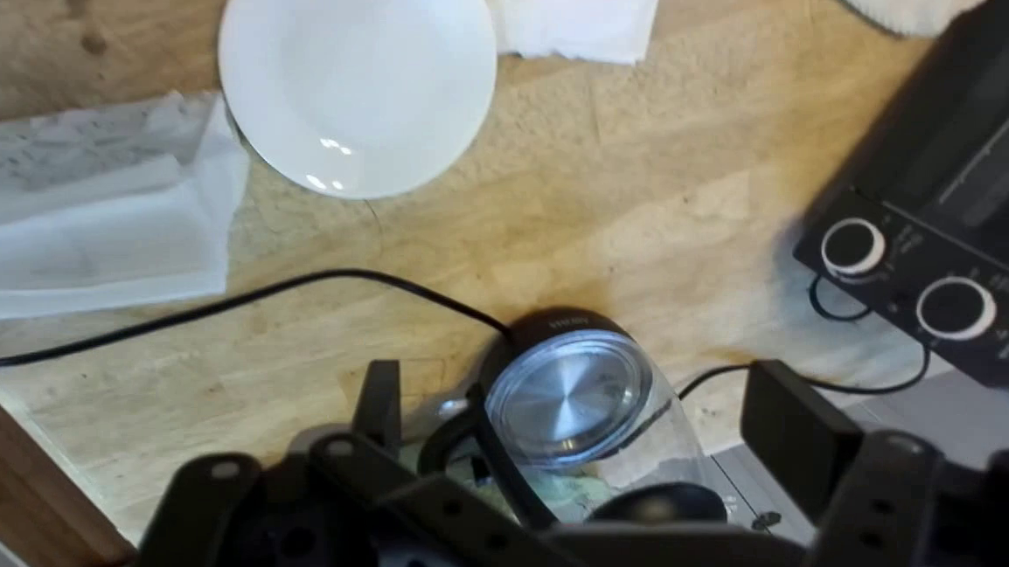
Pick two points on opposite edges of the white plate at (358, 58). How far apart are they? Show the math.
True size ≈ 17.3 cm
Edge pixels: (224, 89), (492, 89)
Size in the image = 492 - 224 = 268 px
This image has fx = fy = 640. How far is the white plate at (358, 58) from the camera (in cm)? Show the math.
Depth = focal length * true size / size in the image = 640 * 17.3 / 268 = 41.3 cm
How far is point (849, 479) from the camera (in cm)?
9.7
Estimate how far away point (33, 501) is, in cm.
159.4
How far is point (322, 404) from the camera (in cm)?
56.7
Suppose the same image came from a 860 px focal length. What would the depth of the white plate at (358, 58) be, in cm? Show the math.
Depth = focal length * true size / size in the image = 860 * 17.3 / 268 = 55.5 cm
